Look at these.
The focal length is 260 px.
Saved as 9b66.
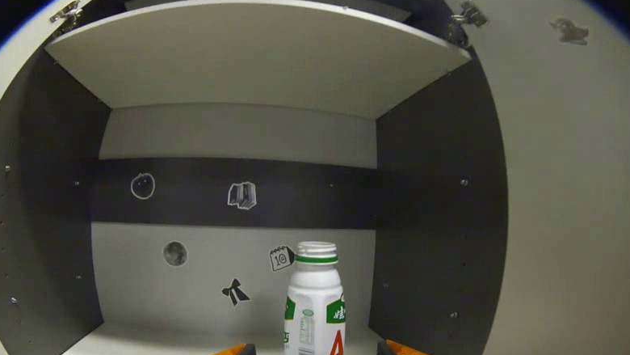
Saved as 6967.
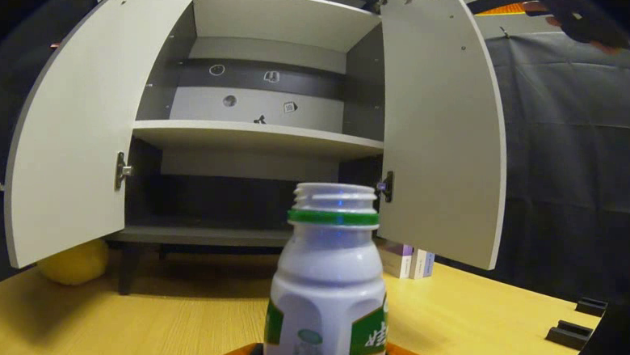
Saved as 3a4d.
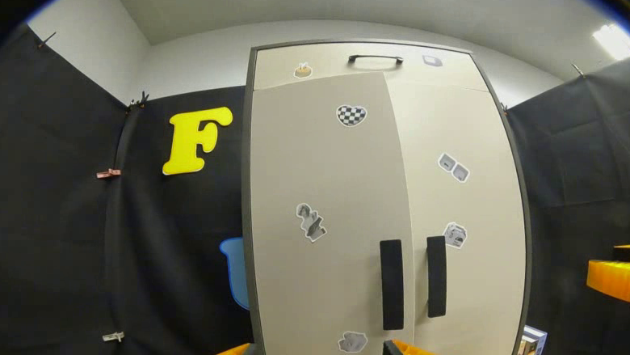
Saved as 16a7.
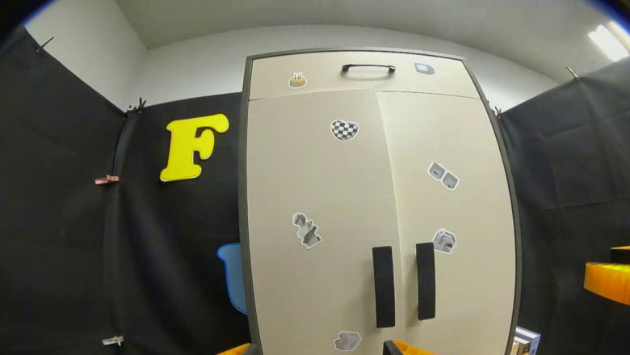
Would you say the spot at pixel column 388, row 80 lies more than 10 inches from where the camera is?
Yes.

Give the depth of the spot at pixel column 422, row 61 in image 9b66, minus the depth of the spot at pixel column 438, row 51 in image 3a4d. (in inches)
-10.2 inches.

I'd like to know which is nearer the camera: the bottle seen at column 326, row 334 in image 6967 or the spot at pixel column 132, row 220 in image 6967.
The bottle seen at column 326, row 334 in image 6967.

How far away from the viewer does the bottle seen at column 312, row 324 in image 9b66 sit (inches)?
Approximately 7.6 inches.

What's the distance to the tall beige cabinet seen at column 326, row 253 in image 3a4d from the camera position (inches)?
Approximately 15.4 inches.

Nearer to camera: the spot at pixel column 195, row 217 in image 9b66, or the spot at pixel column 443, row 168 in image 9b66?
The spot at pixel column 443, row 168 in image 9b66.

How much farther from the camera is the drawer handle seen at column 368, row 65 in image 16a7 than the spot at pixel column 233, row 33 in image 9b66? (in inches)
12.2 inches.

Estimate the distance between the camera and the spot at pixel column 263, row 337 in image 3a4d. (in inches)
Approximately 14.0 inches.

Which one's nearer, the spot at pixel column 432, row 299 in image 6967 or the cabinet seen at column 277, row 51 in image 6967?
The spot at pixel column 432, row 299 in image 6967.

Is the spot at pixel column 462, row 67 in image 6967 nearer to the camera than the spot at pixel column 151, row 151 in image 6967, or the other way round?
The spot at pixel column 462, row 67 in image 6967.

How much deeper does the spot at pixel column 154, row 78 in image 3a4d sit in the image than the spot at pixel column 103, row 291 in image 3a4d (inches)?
Approximately 24.1 inches.

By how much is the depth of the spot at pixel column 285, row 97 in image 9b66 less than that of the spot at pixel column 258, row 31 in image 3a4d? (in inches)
37.8 inches.

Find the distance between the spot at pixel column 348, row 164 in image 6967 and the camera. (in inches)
Approximately 26.3 inches.

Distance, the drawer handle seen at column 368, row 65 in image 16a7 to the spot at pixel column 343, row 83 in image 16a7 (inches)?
Approximately 3.5 inches.

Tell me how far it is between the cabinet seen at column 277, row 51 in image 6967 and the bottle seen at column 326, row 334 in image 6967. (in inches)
Approximately 33.9 inches.

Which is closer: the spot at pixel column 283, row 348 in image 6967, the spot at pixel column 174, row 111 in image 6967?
The spot at pixel column 283, row 348 in image 6967.

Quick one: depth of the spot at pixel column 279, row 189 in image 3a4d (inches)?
Approximately 16.9 inches.

